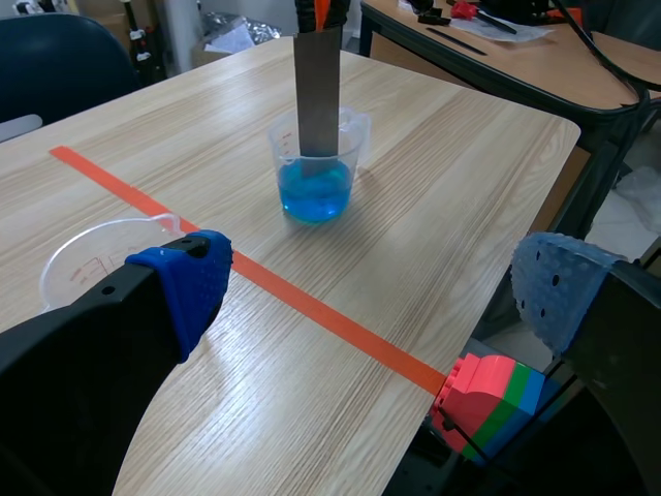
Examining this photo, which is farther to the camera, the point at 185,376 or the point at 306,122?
the point at 306,122

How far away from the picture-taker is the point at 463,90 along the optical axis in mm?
694

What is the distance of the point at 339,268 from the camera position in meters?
0.390

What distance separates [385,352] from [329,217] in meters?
0.159

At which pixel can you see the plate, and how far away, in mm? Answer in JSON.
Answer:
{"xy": [317, 94], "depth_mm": 346}

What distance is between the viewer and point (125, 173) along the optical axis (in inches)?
18.89

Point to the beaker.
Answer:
(313,168)

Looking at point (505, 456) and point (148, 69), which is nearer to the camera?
point (505, 456)

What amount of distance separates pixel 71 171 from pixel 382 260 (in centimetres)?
38.2

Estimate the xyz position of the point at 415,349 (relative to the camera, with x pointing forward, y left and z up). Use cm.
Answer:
(33.1, -6.7, -7.7)

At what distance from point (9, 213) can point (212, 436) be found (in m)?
0.340

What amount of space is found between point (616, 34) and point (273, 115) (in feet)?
3.177

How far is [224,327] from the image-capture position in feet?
1.106

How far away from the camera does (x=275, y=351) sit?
12.73 inches

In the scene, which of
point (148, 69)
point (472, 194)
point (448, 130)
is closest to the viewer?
point (472, 194)

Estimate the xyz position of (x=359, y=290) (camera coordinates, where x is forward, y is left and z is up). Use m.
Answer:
(0.371, -0.024, -0.032)

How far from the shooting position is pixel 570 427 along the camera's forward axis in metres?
0.225

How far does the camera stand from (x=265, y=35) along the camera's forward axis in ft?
7.364

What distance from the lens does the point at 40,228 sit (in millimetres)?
408
